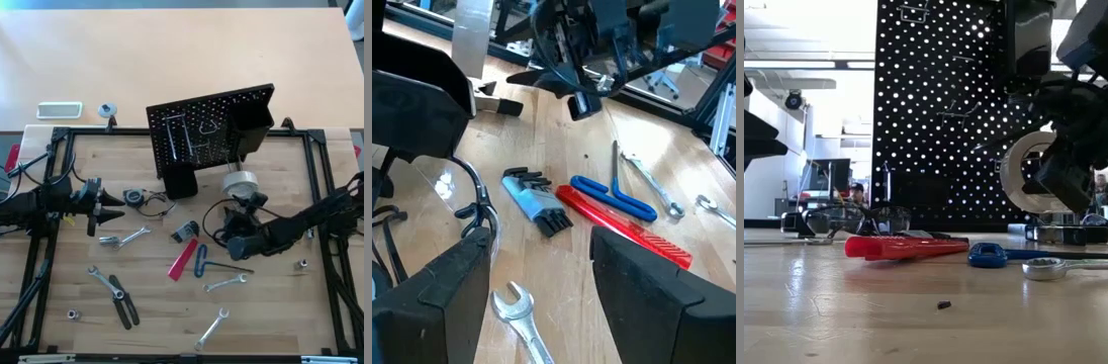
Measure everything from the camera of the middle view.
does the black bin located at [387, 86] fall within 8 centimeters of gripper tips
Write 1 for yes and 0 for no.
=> 0
